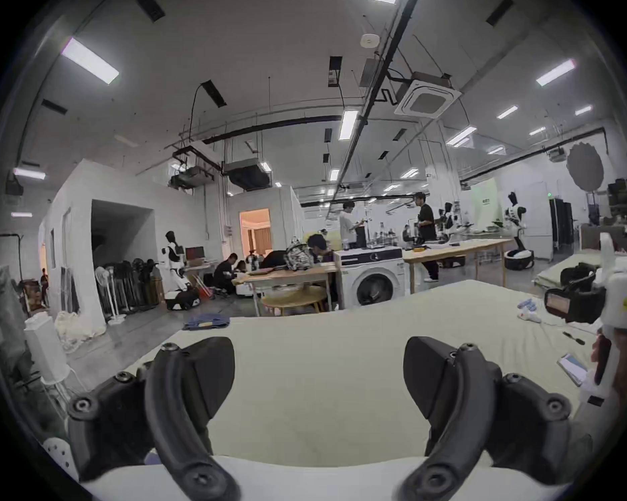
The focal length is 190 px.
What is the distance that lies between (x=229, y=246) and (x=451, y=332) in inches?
260.98

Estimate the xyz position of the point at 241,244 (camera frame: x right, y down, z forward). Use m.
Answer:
(-2.583, -0.203, 6.487)

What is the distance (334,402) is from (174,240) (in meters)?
4.004

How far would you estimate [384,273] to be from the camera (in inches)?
63.92

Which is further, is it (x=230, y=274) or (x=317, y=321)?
(x=230, y=274)

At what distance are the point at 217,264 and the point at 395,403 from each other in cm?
625.6

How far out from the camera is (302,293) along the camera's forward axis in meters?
2.073

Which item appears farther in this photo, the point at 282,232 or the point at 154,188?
the point at 282,232

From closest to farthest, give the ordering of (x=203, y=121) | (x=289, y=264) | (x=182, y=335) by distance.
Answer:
(x=182, y=335)
(x=289, y=264)
(x=203, y=121)

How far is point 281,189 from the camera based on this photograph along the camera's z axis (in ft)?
21.199

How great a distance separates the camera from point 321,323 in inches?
37.60

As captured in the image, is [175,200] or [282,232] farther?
[282,232]

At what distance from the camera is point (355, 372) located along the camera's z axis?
1.730ft

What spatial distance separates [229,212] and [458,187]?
8498 mm

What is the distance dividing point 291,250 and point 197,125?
594.9 cm

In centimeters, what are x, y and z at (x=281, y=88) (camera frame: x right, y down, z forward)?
(-88.2, -438.5, 386.5)

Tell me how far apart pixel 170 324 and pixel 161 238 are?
8.816ft

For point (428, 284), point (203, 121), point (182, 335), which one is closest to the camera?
point (182, 335)

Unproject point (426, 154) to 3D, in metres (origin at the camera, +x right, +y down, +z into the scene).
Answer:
(4.249, -3.627, 5.758)

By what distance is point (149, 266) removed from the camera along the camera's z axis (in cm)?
330.4

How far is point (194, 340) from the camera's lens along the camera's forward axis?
774 millimetres

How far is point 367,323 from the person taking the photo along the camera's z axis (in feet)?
2.897

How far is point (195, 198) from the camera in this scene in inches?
220.09
